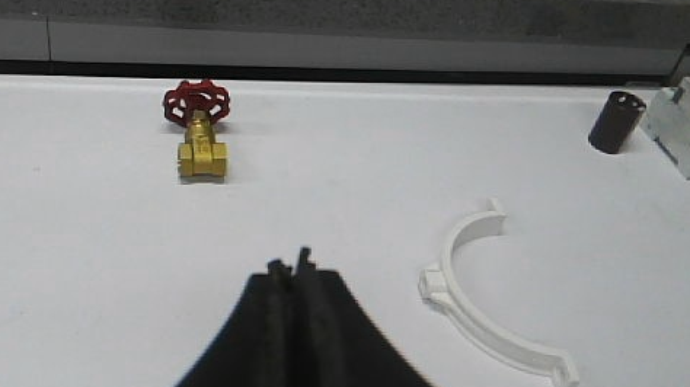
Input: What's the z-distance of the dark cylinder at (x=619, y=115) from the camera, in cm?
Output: It's roughly 59 cm from the lens.
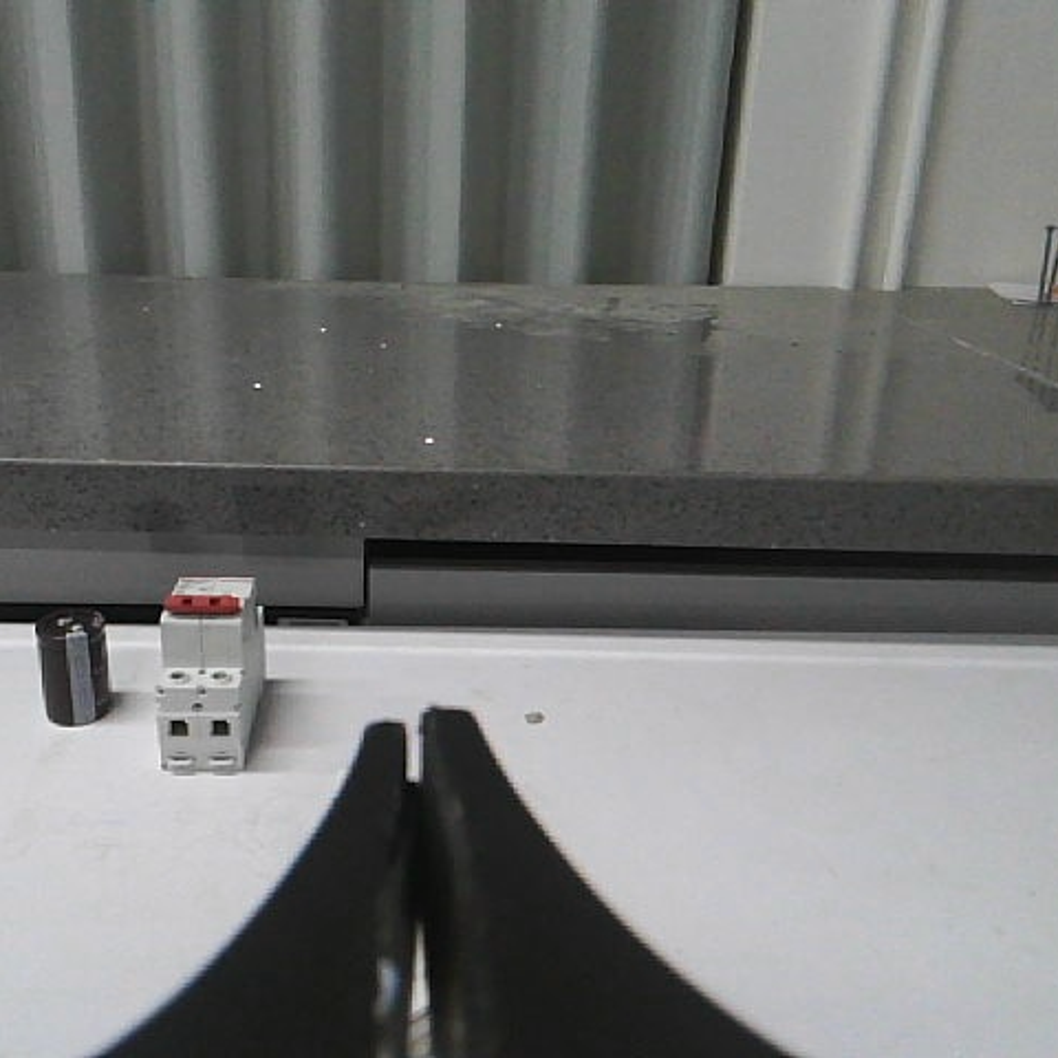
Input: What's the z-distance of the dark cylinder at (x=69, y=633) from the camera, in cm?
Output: It's roughly 48 cm from the lens.
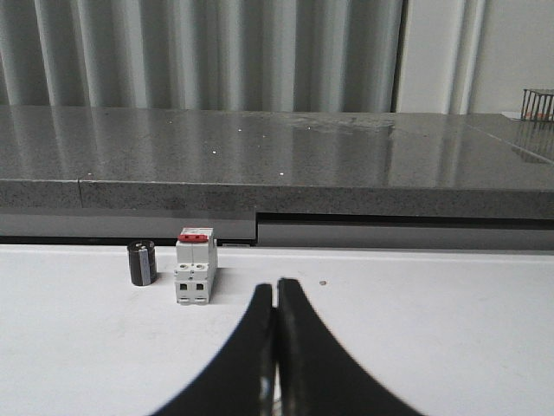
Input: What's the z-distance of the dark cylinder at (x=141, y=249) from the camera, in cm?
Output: It's roughly 48 cm from the lens.
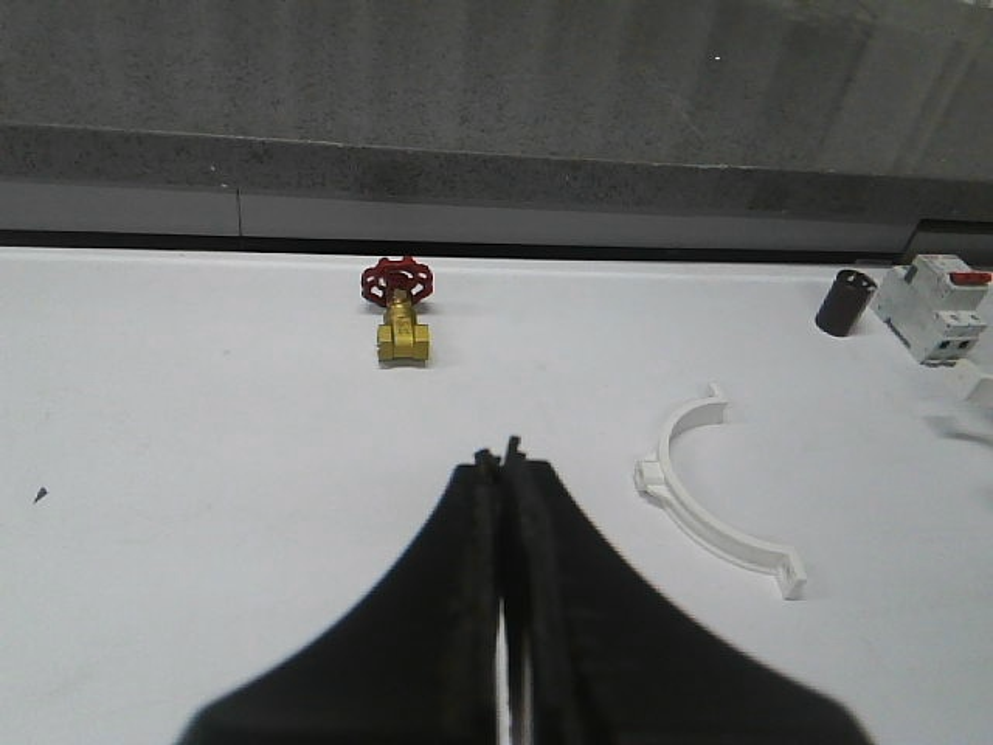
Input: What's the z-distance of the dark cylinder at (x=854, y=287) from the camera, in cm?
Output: It's roughly 59 cm from the lens.
